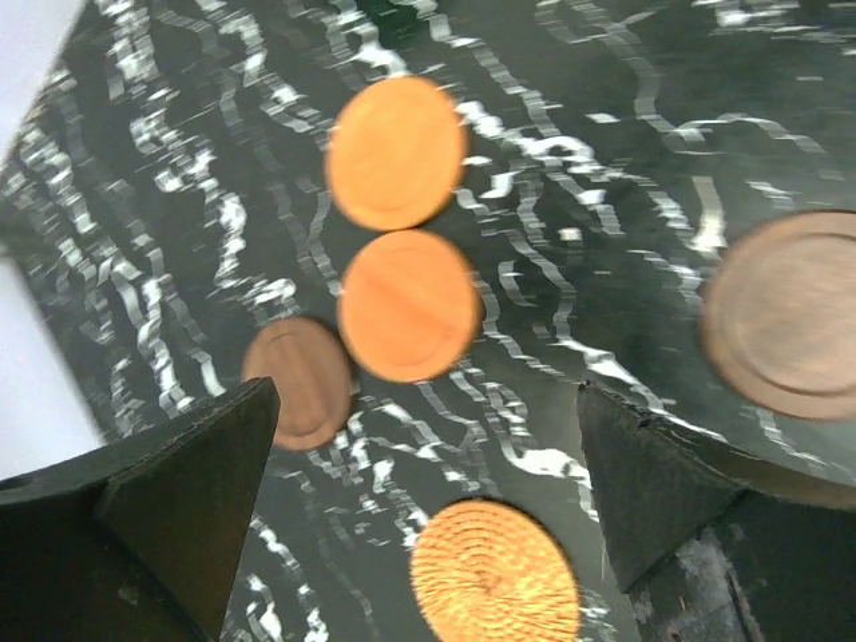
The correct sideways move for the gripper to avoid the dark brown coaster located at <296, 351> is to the right.
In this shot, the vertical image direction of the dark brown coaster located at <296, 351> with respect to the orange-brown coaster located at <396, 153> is down.
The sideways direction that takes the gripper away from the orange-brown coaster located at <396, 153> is right.
